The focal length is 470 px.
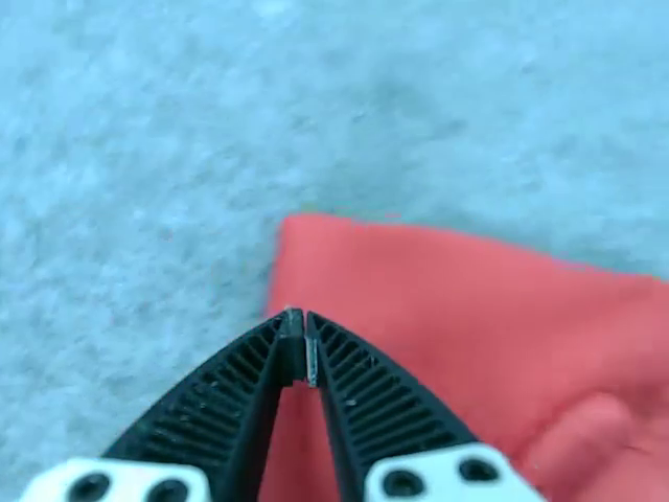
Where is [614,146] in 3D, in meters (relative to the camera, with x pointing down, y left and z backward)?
(-0.047, -0.141, -0.230)

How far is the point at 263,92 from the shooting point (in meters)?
0.190

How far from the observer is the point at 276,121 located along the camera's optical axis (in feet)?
0.617

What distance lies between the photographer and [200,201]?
0.172 m

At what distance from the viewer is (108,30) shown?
18.1 centimetres

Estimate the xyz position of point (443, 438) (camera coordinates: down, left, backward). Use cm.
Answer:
(3.4, -2.1, -8.3)

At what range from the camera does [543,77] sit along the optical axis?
23.0 centimetres

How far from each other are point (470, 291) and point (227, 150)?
0.103m

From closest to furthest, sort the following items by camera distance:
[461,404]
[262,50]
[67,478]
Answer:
[67,478]
[461,404]
[262,50]

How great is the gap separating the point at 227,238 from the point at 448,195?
93mm

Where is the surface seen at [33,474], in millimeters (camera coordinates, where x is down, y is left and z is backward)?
(67, 84, -138)

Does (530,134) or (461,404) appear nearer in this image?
(461,404)

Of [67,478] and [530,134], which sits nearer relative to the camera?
[67,478]

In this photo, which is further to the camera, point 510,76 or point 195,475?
point 510,76

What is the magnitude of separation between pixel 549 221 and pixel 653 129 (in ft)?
0.297

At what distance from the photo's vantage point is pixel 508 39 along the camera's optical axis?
0.231 metres

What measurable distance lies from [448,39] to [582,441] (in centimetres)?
17.4

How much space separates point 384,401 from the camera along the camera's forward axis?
0.092m

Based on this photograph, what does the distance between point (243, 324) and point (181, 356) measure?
22mm

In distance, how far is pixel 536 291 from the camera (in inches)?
6.73

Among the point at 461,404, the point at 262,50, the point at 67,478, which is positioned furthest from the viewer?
the point at 262,50

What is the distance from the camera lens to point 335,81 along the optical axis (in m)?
0.200

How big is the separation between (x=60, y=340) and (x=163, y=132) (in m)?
0.079
